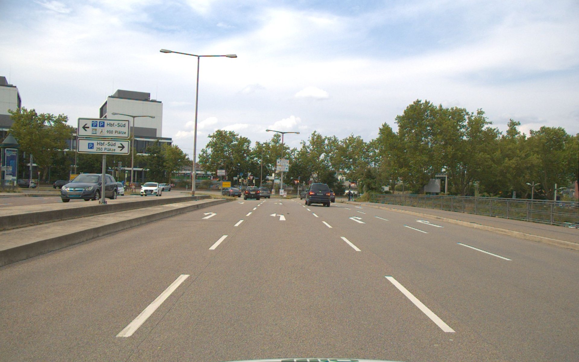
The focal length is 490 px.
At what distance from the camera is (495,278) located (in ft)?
27.7

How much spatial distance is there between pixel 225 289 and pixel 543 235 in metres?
12.6

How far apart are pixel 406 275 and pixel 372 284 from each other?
3.90ft

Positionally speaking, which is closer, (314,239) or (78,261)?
(78,261)

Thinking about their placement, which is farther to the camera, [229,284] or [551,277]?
[551,277]

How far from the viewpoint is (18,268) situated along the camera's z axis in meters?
8.17

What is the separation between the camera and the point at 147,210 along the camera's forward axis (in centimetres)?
1931

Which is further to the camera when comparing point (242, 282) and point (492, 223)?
point (492, 223)

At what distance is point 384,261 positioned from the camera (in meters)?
9.78

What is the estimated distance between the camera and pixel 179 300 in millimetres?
6141

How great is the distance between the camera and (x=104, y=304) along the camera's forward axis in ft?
19.5

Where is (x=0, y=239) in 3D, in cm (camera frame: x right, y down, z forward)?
(-568, 113, 943)

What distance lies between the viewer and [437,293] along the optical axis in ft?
22.9

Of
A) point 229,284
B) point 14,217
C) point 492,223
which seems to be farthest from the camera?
point 492,223

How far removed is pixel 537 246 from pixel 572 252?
3.65 ft

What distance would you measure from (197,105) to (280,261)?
28.6 m

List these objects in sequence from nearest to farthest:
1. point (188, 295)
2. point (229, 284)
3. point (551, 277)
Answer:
point (188, 295), point (229, 284), point (551, 277)

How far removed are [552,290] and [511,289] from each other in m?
0.77

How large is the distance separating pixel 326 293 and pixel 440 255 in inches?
204

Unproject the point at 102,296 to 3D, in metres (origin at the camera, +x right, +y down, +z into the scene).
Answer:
(-2.48, 1.46, 6.27)

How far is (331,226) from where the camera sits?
17178 mm

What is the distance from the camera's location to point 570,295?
732 cm

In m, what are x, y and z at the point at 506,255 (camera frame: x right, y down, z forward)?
(5.02, 1.76, 11.52)
